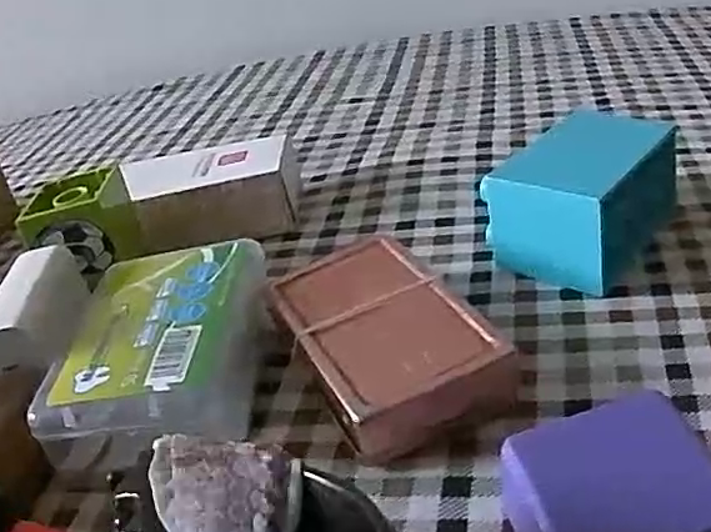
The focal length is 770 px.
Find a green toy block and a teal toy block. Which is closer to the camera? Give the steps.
Green toy block: at (81, 209), depth: about 24.2 cm
Teal toy block: at (574, 209), depth: about 19.0 cm
Compare the depths: 19.0 < 24.2
Closer: teal toy block
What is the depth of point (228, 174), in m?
0.267
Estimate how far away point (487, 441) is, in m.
0.170
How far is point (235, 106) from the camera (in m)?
0.416
